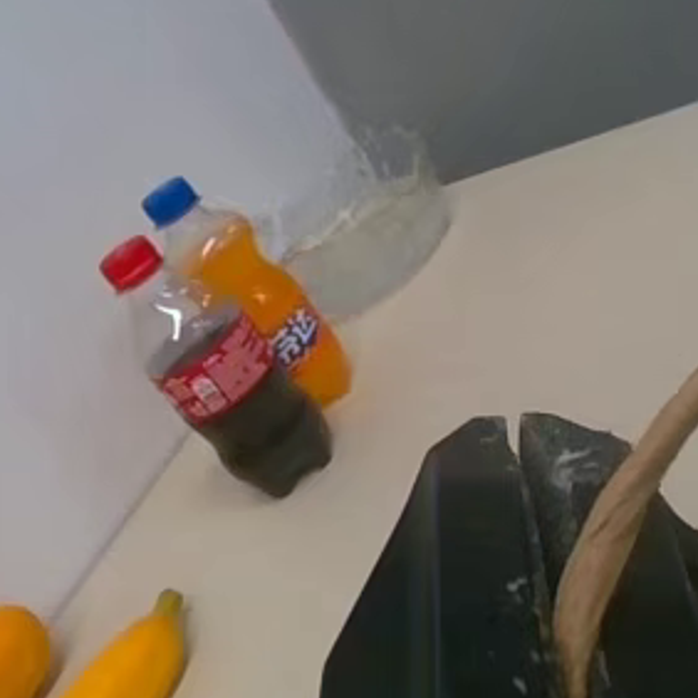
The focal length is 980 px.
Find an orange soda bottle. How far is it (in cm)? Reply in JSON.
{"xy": [211, 243], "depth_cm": 53.4}
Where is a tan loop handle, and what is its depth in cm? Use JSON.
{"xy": [607, 538], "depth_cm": 6.6}
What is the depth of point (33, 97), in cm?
61.2
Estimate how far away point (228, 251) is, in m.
0.538
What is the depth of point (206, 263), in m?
0.529
